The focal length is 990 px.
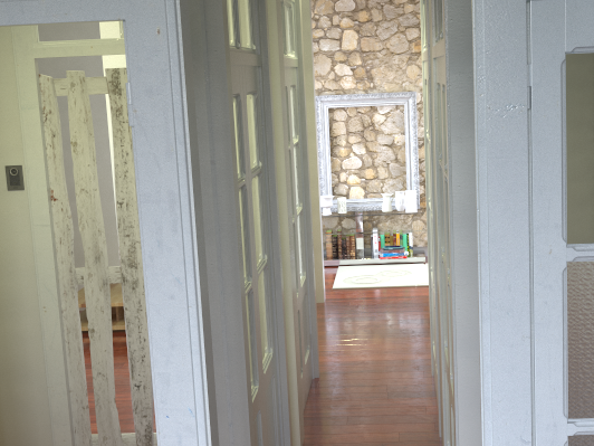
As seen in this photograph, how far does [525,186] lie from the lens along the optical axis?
226cm

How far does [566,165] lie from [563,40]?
0.94 ft

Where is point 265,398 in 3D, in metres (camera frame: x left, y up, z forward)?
(0.14, -0.78, 4.41)

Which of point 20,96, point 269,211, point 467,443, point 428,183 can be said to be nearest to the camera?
point 467,443

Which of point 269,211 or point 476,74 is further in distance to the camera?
point 269,211

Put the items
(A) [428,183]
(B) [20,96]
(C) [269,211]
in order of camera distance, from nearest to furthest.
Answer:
(C) [269,211] < (B) [20,96] < (A) [428,183]

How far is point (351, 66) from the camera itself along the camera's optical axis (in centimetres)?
1058

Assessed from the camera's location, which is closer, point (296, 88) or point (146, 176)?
point (146, 176)

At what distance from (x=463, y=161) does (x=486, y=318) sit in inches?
47.9

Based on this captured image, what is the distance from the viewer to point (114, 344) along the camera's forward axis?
7.88m

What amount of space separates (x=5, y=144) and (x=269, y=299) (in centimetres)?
171

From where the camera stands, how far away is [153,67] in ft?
7.56

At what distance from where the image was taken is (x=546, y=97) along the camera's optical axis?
2239 mm

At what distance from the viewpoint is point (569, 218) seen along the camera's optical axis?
2.29 m

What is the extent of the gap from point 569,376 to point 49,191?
11.9 feet

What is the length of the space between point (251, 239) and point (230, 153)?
0.74 meters

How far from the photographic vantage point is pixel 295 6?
6356mm

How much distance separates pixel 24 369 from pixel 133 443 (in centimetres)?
72

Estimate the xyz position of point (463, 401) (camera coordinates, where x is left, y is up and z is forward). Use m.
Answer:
(-0.61, -0.66, 3.59)

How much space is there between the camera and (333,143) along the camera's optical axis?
1073 centimetres

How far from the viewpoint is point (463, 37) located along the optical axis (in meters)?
3.39

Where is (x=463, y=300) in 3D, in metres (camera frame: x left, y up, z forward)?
(-0.60, -0.28, 3.53)
